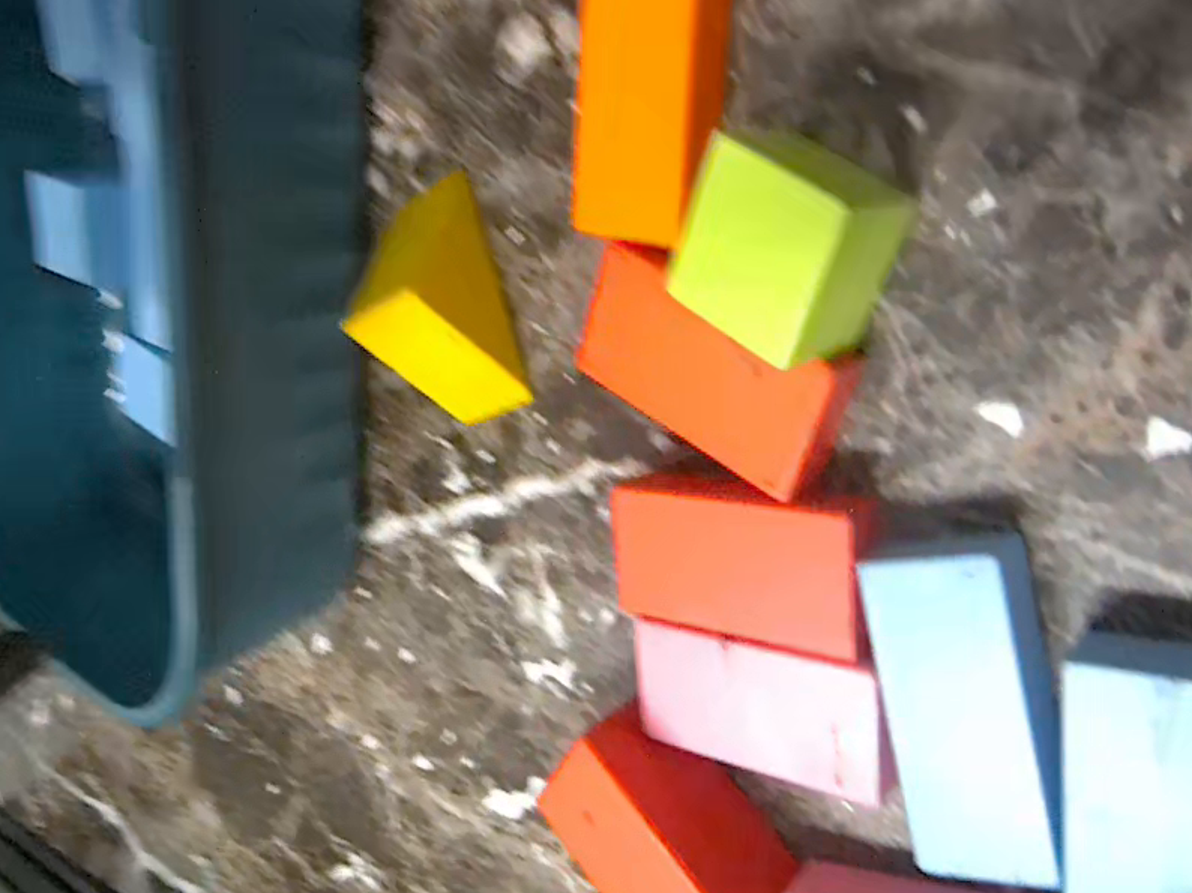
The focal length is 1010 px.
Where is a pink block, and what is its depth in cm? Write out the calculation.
Pixel: (752, 707)
Edges: (750, 770), (776, 649)
Span in pixels = sqrt((776 - 750)^2 + (770 - 649)^2) = 124 px
Actual span ≈ 2.8 cm
Depth = focal length * actual span / span in pixels = 1010 * 2.8 / 124 = 22.8 cm
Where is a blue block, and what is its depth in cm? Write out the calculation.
Pixel: (943, 595)
Edges: (938, 541), (1001, 882)
Span in pixels = sqrt((1001 - 938)^2 + (882 - 541)^2) = 347 px
Actual span ≈ 6.3 cm
Depth = focal length * actual span / span in pixels = 1010 * 6.3 / 347 = 18.3 cm
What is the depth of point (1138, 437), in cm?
17.7
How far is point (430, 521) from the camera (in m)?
0.296
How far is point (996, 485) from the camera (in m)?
0.193
